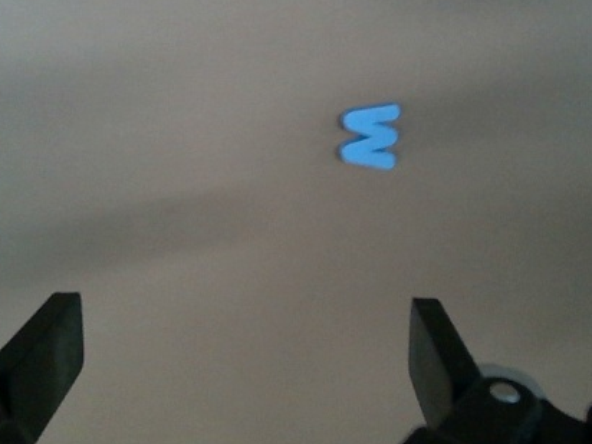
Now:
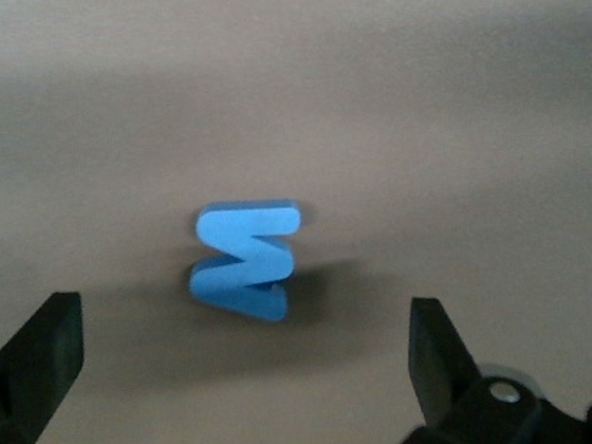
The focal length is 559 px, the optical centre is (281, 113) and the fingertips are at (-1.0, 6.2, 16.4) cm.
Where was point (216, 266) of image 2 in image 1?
[353, 142]
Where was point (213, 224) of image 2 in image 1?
[353, 118]
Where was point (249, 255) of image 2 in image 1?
[373, 133]
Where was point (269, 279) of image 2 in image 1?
[385, 145]
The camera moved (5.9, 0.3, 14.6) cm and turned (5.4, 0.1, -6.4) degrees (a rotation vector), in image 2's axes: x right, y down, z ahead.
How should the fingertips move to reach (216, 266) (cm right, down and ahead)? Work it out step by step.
Same point in image 1: (353, 142)
Lens distortion: small
With the camera's turn undone = (353, 142) rotated by (-5.4, -0.1, 6.4) degrees = (346, 203)
Shift in x = 346 - 216 = 130 px
Pixels from centre = 346 - 281 = 65 px
Depth = (focal length * move right - pixels from centre * move ahead) / shift = (559 * 5.9 - 65 * 14.6) / 130 = (3298.1 - 949) / 130 = 2349.1 / 130 = 18.1 cm
Right of the camera = (x - centre x) * depth / focal length = (216 - 281) * 18.1 / 559 = -2.1 cm
Down from the camera = (y - centre y) * depth / focal length = (266 - 113) * 18.1 / 559 = 5.0 cm
Offset = (right, down, depth) - fingertips = (-2.1, 5.0, 18.1) - (-1.0, 6.2, 16.4) = (-1.1, -1.2, 1.7) cm
Would the fingertips close on that exact spot? no
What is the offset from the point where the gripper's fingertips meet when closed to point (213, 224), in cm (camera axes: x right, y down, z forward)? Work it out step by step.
Same point in image 1: (353, 118)
Lens distortion: small
With the camera's turn undone = (353, 118) rotated by (-5.4, -0.1, 6.4) degrees = (348, 179)
Shift in x = 348 - 213 = 135 px
Pixels from centre = 348 - 281 = 67 px
Depth = (focal length * move right - pixels from centre * move ahead) / shift = (559 * 5.9 - 67 * 14.6) / 135 = (3298.1 - 978.2) / 135 = 2319.9 / 135 = 17.2 cm
Right of the camera = (x - centre x) * depth / focal length = (213 - 281) * 17.2 / 559 = -2.1 cm
Down from the camera = (y - centre y) * depth / focal length = (224 - 113) * 17.2 / 559 = 3.4 cm
Offset = (right, down, depth) - fingertips = (-2.1, 3.4, 17.2) - (-1.0, 6.2, 16.4) = (-1.1, -2.8, 0.8) cm
Would the fingertips close on that exact spot? no
